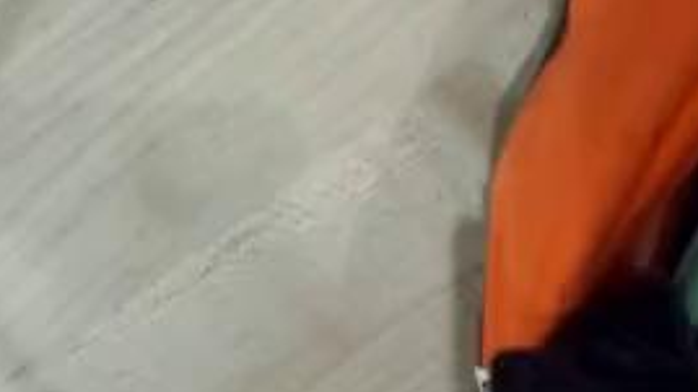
Question: What's the camera's distance to the surface at (281, 346) in inches?
Answer: 10.3in

Question: What's the depth to the surface at (535, 35) in inches?
Answer: 9.7in

Question: If I'm looking through this camera, how far away is the surface at (169, 341) in inches?
Answer: 10.4in

Question: How far away from the viewer does the surface at (408, 157) sit in inches?
Answer: 9.9in

Question: Distance between the surface at (281, 346) and the surface at (247, 196) please
Give it in inches.
Answer: 1.7in

Question: Depth reading at the surface at (413, 279) in inches?
Answer: 10.1in

